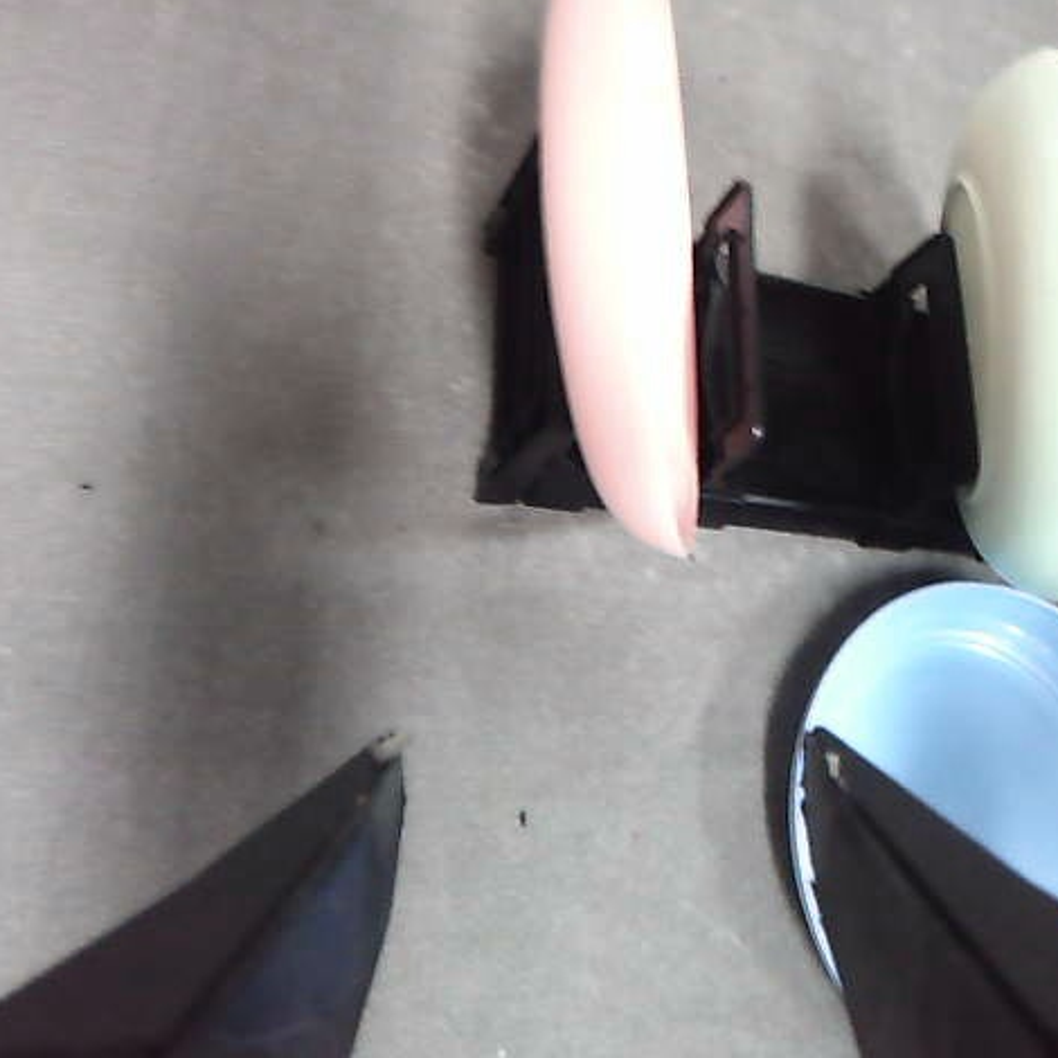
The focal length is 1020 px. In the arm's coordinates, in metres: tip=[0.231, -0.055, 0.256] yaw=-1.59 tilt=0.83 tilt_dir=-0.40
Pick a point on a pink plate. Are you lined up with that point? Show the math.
Pink plate: pixel (611, 269)
Spot straight below the gripper: (330, 884)
Error right in the image ≈ 0.030 m
Error up in the image ≈ 0.132 m
Image right, in the arm's axes = (cos(yaw), sin(yaw)) = (cos(-1.59), sin(-1.59)) = (-0.019, -1.000)
Image up, in the arm's axes = (-sin(yaw), cos(yaw)) = (1.000, -0.019)
Move = error right · image right + error up · image up = 0.030 · (-0.019, -1.000) + 0.132 · (1.000, -0.019) = (0.131, -0.033) m
Goal = tip + move = (0.231, -0.055) + (0.131, -0.033) = (0.362, -0.088) m
Length of the move = √(0.131² + (-0.033)²) = 0.135 m
Lined up (within 0.02 m)? 0.135 ≥ 0.02, so no
